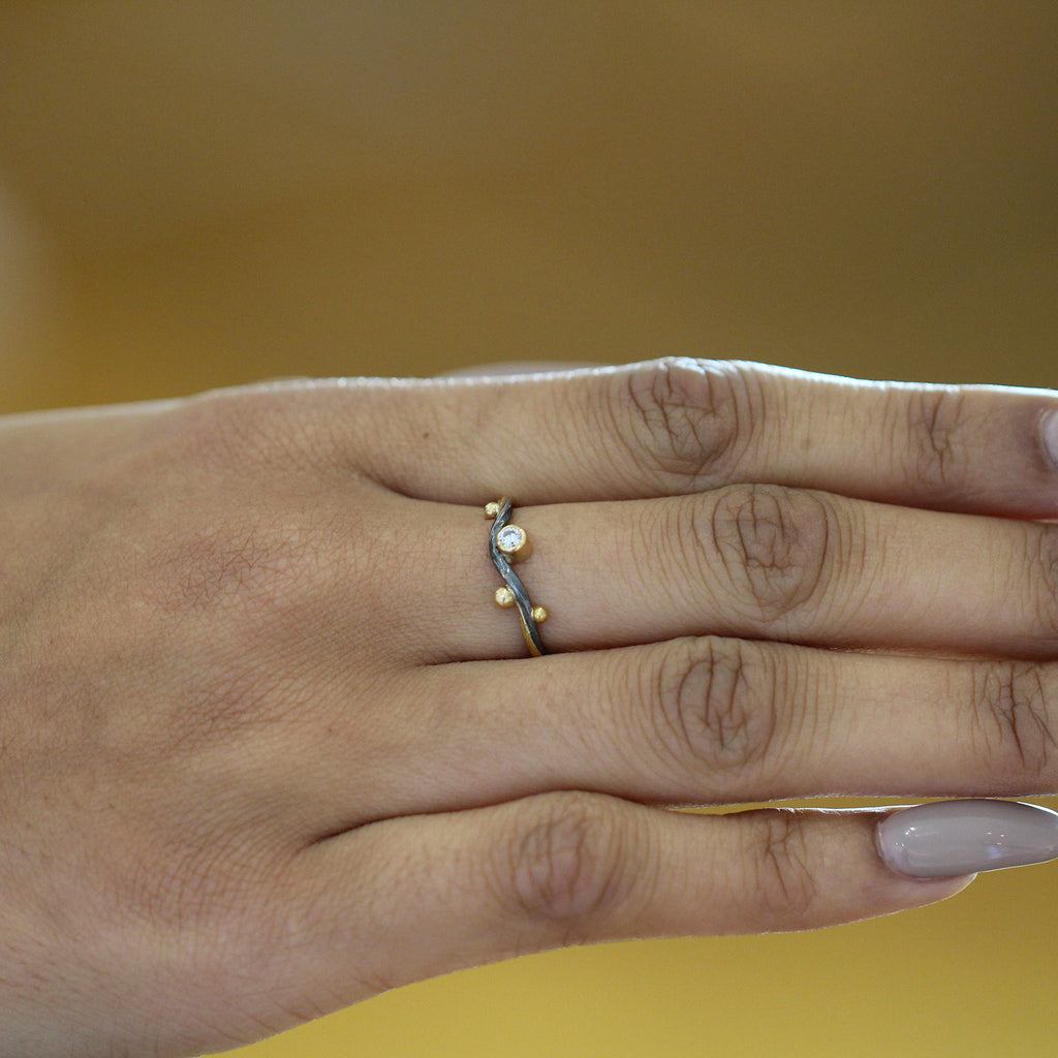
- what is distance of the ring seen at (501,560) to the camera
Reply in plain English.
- From the lens, the ring seen at (501,560) is about 170 mm away.
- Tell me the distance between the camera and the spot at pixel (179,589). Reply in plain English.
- The z-distance from the camera to the spot at pixel (179,589) is 173 mm.
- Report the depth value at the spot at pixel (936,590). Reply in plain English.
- The spot at pixel (936,590) appears at a camera distance of 168 mm.
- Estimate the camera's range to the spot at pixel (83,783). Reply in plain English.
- In camera coordinates, the spot at pixel (83,783) has a depth of 165 mm.
